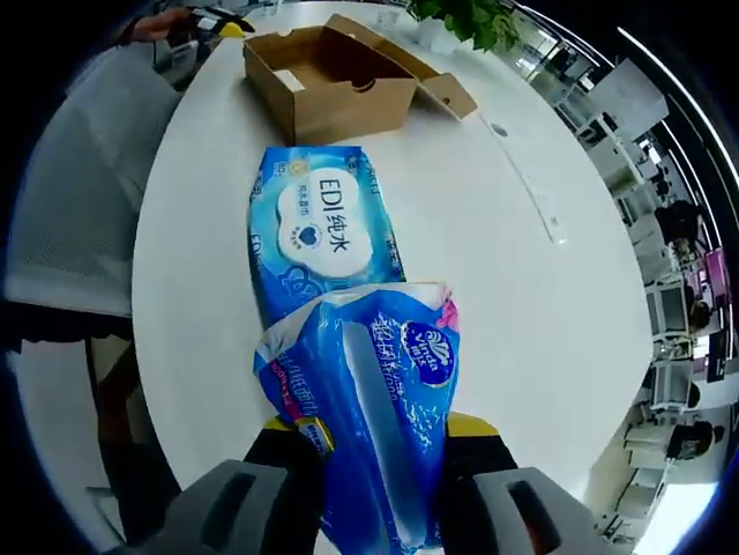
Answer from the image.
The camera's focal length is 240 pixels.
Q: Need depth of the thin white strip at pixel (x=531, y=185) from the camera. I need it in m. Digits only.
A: 0.34
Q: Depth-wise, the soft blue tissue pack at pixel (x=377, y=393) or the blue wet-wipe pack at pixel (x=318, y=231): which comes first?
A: soft blue tissue pack
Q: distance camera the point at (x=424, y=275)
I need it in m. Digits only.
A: 0.24
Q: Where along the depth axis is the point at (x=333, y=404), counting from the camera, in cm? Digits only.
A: 7
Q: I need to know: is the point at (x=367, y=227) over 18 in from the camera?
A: No.
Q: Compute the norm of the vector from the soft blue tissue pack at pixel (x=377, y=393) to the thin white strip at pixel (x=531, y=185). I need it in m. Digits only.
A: 0.44
